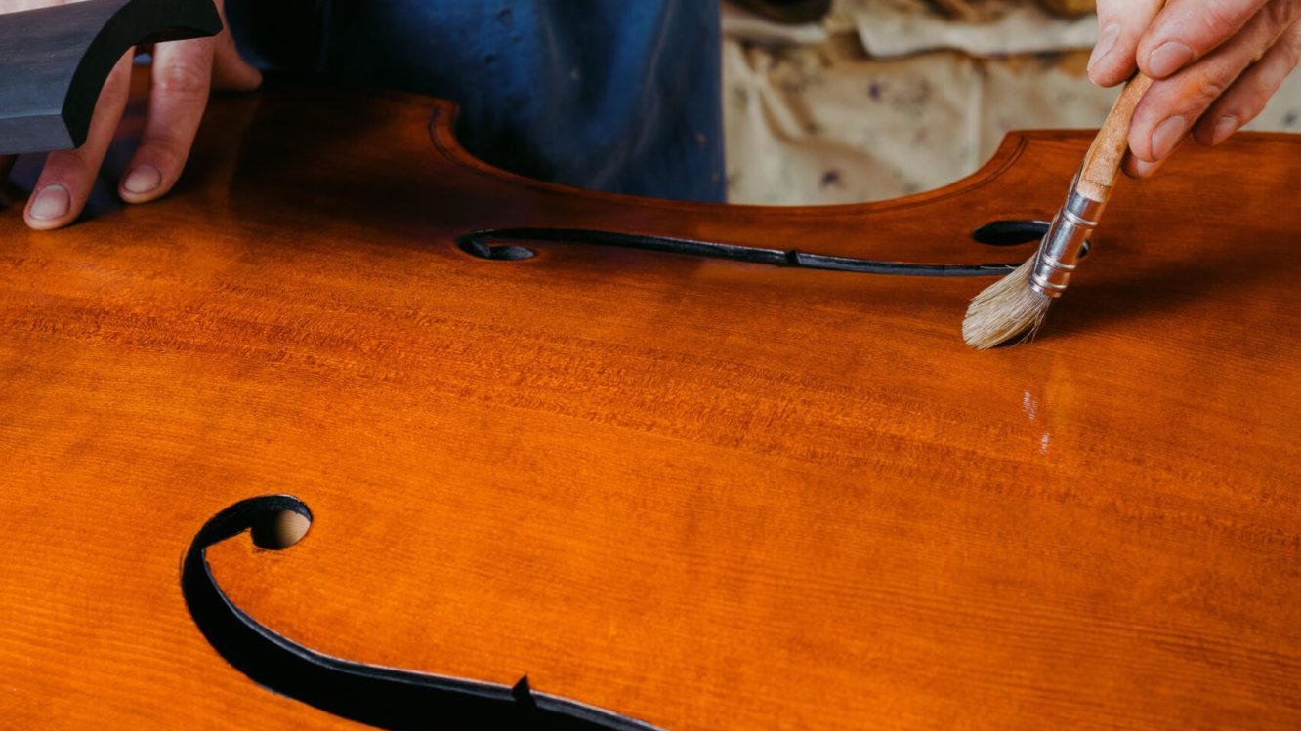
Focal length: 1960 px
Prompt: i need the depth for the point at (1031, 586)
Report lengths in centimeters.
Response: Depth: 63.9 cm.

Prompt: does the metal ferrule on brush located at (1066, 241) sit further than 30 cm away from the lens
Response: Yep.

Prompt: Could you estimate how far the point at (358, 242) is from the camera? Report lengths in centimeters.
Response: It's 78.5 cm away.

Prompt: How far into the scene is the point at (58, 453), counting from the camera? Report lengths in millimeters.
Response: It's roughly 701 mm from the lens.

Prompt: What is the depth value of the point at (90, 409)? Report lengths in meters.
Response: That's 0.714 m.

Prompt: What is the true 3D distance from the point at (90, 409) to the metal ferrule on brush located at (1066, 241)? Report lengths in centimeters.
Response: They're about 35.8 cm apart.

